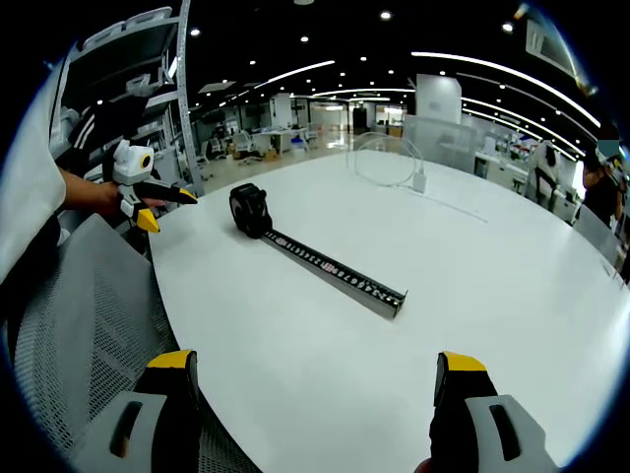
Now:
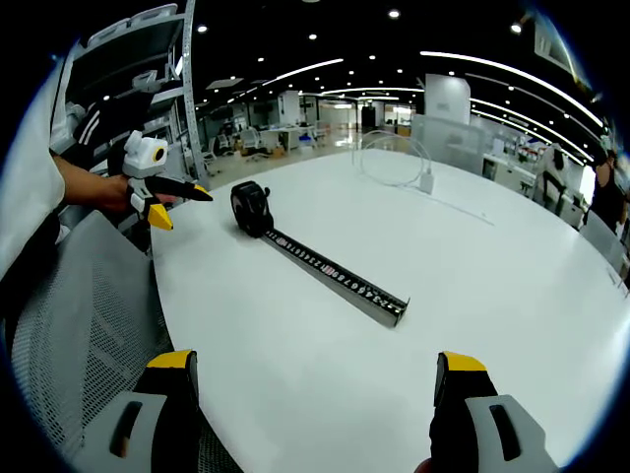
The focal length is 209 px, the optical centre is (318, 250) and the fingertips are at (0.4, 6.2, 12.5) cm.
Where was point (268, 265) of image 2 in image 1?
[267, 265]
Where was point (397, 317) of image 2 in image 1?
[395, 309]
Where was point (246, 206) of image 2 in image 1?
[246, 207]
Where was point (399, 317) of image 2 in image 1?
[397, 309]
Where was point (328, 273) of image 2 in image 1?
[328, 270]
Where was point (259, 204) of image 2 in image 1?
[258, 205]
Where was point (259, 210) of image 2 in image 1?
[258, 211]
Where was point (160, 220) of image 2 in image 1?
[149, 224]
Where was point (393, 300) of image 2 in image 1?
[391, 293]
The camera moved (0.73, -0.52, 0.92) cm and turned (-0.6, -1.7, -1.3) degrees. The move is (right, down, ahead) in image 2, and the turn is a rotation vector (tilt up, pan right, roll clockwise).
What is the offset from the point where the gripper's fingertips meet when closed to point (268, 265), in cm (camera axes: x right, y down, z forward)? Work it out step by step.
Match in image 1: (267, 265)
Lens distortion: small
Corrected for the turn = (267, 265) rotated by (0.6, 1.7, 1.3) degrees = (273, 262)
Parallax in x = 273 - 268 = 5 px, too small to triangulate
Depth ≈ 27.7 cm
Right of the camera ≈ -6.8 cm
Down from the camera ≈ 2.0 cm
From the fingertips = (right, down, depth) - fingertips = (-6.8, 2.0, 27.7) - (0.4, 6.2, 12.5) = (-7.2, -4.2, 15.2) cm
Is that point where the fingertips would close? no
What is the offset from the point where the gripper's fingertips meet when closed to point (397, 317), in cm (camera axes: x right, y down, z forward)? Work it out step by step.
Match in image 1: (395, 309)
Lens distortion: small
Corrected for the turn = (395, 309) rotated by (0.6, 1.7, 1.3) degrees = (401, 309)
Parallax in y = 309 - 317 = -8 px, too small to triangulate
Depth ≈ 18.5 cm
Right of the camera ≈ 7.6 cm
Down from the camera ≈ 6.5 cm
From the fingertips = (right, down, depth) - fingertips = (7.6, 6.5, 18.5) - (0.4, 6.2, 12.5) = (7.2, 0.3, 6.0) cm
Is that point where the fingertips would close? no
